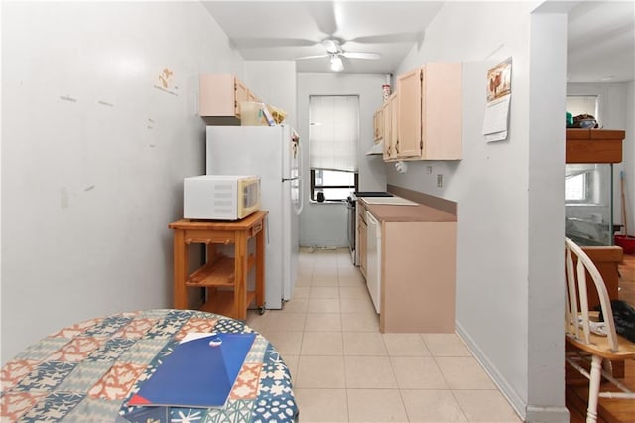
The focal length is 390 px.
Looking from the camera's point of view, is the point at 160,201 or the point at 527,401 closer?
the point at 527,401

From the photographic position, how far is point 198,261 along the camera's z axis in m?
3.40

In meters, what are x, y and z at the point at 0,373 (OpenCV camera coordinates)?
(-0.78, 0.40, 0.96)

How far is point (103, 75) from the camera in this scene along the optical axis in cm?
197

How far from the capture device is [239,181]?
8.80 feet

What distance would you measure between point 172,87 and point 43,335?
1.90 m

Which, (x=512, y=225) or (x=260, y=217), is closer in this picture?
(x=512, y=225)

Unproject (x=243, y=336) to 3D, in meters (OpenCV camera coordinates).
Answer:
(-0.22, 0.38, 1.18)

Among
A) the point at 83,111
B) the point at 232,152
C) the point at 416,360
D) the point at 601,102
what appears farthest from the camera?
the point at 601,102

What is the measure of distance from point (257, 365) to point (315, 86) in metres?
5.69

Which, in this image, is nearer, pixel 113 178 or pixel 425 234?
pixel 113 178

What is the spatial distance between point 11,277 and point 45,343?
1.58ft

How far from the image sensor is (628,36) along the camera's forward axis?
403cm

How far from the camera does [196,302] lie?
3357 millimetres

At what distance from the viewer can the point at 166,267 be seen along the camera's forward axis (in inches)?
110

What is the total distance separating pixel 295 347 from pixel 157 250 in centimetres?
118

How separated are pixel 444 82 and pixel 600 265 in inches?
63.7

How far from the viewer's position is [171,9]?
9.23 feet

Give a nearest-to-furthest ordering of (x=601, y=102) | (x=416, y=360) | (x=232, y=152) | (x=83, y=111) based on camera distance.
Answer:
(x=83, y=111) → (x=416, y=360) → (x=232, y=152) → (x=601, y=102)

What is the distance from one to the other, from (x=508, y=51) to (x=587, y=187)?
2902mm

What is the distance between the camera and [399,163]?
436 centimetres

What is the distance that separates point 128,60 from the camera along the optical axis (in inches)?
87.1

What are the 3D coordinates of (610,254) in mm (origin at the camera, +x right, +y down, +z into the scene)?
(1733, 255, 2301)
